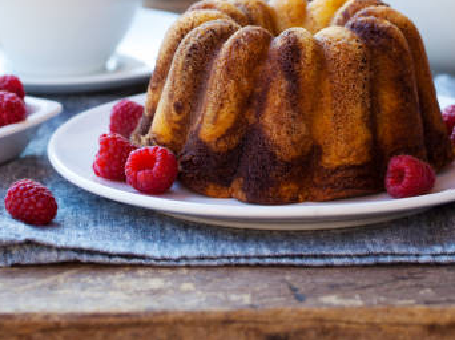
how far away is the white saucer near (296,215) from the camera in this shot
=> 71.2cm
Find the distance between the spot at (338,73) and the camera.
=> 75.4cm
Does the camera see the spot at (390,187) at a greater distance than the spot at (61,24)?
=> no
Tell me the distance between the red raspberry near (409,177) and the white saucer near (296,215).
=> 5.4cm
depth of the chocolate bundt cake near (292,97)
=> 74.5cm
How far is it from the chocolate bundt cake near (292,97) over to the spot at (181,69)?
=> 5.6cm
How far off is the red raspberry near (409,177) from whoever took this picture?
=> 73.0cm
